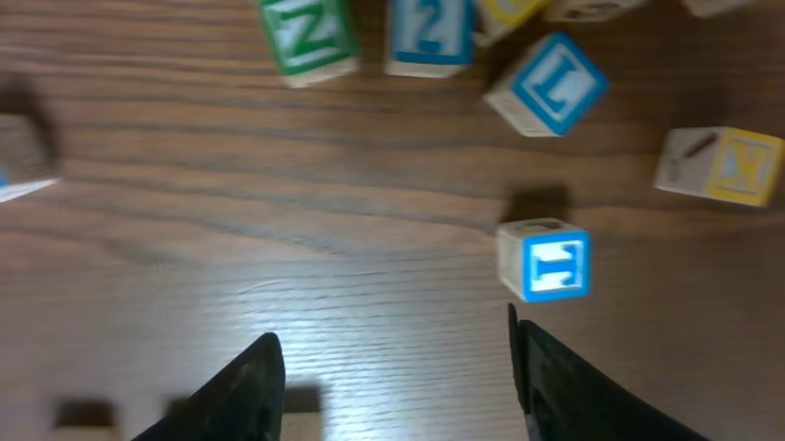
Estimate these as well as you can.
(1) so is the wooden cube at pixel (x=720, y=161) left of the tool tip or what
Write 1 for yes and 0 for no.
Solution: 0
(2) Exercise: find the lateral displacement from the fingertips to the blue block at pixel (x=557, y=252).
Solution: 7.2 centimeters to the right
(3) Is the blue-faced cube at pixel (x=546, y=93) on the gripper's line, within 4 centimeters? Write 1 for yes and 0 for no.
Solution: 0
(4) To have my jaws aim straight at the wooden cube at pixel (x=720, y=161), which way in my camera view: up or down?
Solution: up
